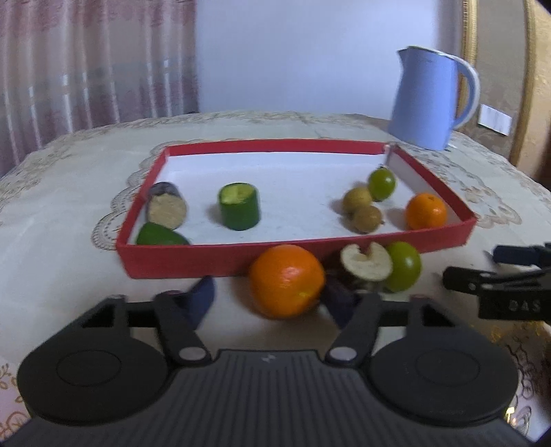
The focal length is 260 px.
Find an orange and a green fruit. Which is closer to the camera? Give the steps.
Orange: pixel (286, 276), depth: about 13.3 cm
Green fruit: pixel (406, 260), depth: about 15.3 cm
Compare the depths: 13.3 < 15.3
Answer: orange
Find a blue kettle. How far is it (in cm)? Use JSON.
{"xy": [423, 120], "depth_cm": 44.9}
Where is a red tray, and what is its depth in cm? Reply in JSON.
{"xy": [224, 260], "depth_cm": 16.0}
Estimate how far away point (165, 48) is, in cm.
93.5
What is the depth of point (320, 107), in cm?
108.1
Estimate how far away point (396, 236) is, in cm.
16.8
